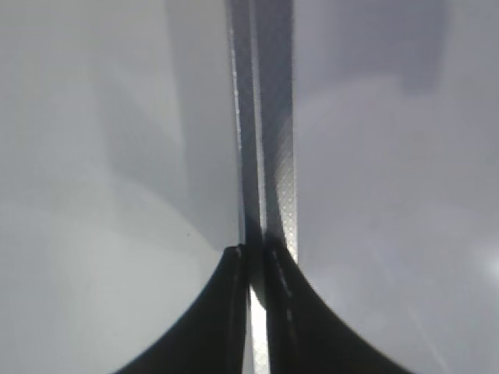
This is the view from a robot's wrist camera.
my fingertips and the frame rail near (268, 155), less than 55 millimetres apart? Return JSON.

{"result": true}

